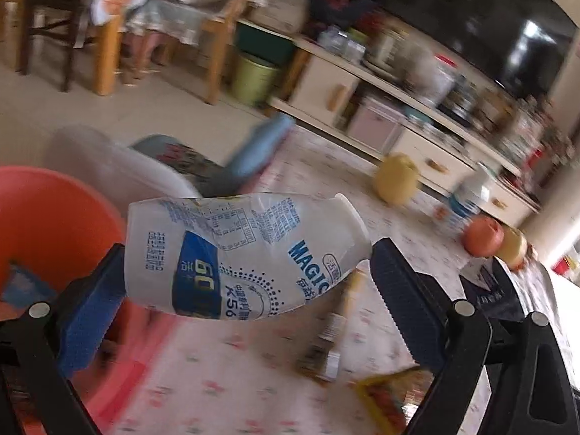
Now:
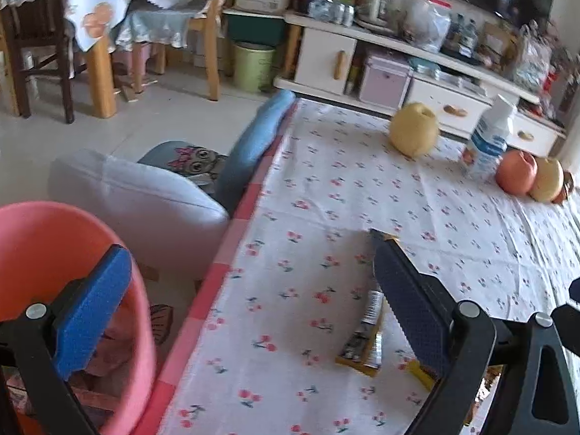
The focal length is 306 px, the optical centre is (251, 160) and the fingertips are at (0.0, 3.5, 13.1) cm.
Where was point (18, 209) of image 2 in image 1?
[23, 172]
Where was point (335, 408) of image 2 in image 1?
[288, 410]
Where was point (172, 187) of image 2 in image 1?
[168, 183]
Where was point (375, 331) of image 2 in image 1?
[331, 349]
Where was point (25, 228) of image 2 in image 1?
[25, 192]
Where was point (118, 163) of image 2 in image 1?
[123, 149]
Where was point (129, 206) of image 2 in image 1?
[124, 193]
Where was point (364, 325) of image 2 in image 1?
[322, 341]
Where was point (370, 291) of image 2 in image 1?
[330, 313]
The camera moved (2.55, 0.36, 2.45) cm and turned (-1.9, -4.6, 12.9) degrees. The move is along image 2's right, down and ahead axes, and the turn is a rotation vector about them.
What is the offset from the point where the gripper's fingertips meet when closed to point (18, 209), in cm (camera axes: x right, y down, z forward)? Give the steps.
Same point in image 1: (23, 172)
Lens distortion: too large to triangulate
Depth ~ 19.7 cm
Right of the camera ~ -19.3 cm
Down from the camera ~ 4.1 cm
From the fingertips = (right, down, depth) - fingertips = (-19.3, 4.1, 19.7) - (0.0, 3.5, 13.1) = (-19.3, 0.6, 6.6) cm
Between the fingers? no
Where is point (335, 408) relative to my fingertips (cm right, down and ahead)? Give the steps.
Same point in image 1: (288, 410)
Lens distortion: too large to triangulate
Depth ~ 15.2 cm
Right of the camera ~ 5.8 cm
Down from the camera ~ 17.0 cm
From the fingertips = (right, down, depth) - fingertips = (5.8, 17.0, 15.2) - (0.0, 3.5, 13.1) = (5.8, 13.5, 2.1) cm
Between the fingers? no
